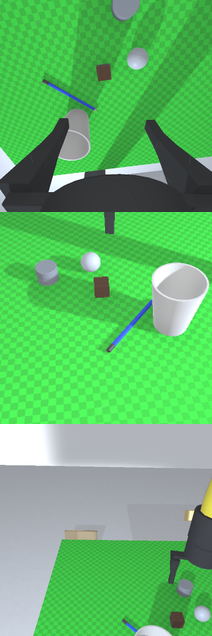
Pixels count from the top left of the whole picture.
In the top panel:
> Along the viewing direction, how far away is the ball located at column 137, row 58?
about 21.8 cm
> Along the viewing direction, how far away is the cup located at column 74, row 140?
about 29.1 cm
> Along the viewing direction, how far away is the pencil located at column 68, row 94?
about 27.9 cm
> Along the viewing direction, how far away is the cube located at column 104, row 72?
about 23.7 cm
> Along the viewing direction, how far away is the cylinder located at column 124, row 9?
about 18.8 cm
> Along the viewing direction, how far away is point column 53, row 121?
about 32.3 cm
